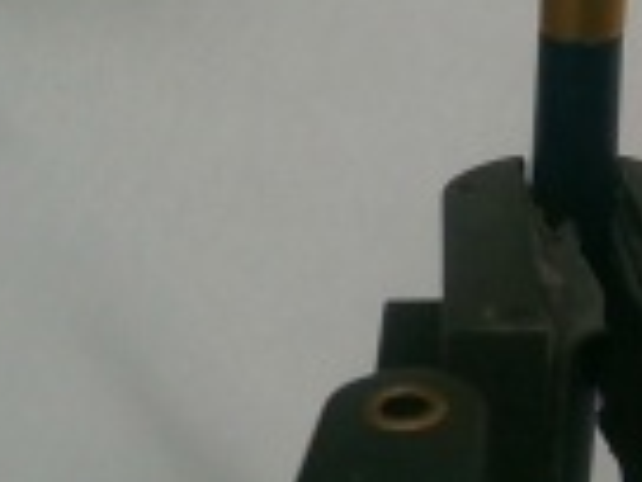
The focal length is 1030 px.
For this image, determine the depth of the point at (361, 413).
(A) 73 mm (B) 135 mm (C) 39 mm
A
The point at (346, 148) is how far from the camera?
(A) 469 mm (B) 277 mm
B
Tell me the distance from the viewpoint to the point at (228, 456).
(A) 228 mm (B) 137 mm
A
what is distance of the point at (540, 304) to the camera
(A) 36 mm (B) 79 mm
B
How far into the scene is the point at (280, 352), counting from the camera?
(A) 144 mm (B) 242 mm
B
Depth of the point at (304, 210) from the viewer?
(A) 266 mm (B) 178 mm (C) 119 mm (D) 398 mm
A
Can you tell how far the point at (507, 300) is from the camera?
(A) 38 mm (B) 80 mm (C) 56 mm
B
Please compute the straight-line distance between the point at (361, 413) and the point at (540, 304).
17 mm
